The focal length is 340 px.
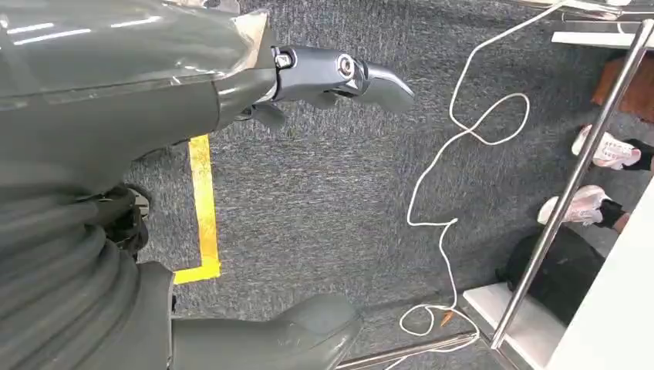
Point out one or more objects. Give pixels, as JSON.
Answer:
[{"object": "white cable", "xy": [443, 149]}]

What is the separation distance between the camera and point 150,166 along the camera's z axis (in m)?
0.487

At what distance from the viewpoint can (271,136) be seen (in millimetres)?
537
